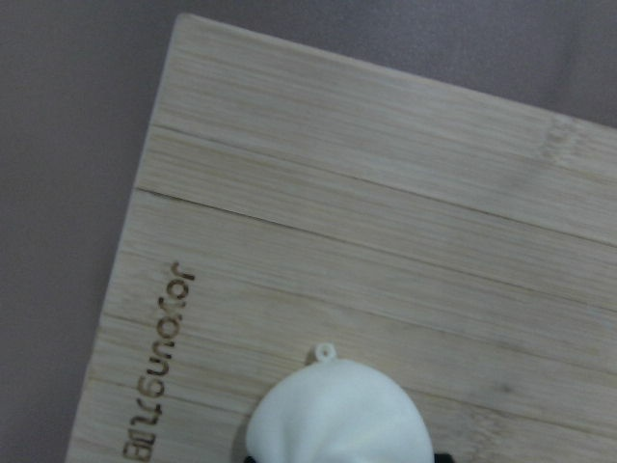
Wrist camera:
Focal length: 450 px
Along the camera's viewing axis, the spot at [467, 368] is sixteen centimetres out.
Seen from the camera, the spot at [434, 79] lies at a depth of seventeen centimetres.
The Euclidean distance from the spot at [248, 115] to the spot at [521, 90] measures eleven centimetres.
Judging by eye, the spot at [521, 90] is seventeen centimetres from the camera.
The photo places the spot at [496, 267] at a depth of sixteen centimetres.
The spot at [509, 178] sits sixteen centimetres from the camera.
